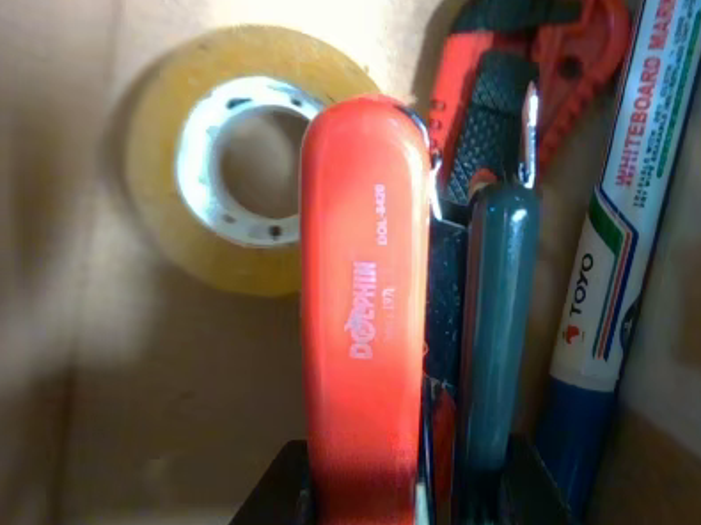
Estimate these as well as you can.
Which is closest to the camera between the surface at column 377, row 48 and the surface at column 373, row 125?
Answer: The surface at column 373, row 125
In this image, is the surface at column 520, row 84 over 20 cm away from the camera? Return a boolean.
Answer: False
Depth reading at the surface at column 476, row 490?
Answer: 7.7 cm
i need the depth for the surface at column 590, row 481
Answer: 12.8 cm
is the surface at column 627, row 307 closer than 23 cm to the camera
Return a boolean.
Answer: True
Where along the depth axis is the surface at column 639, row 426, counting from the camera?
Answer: 11.8 cm
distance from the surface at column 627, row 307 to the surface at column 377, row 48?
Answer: 7.9 cm
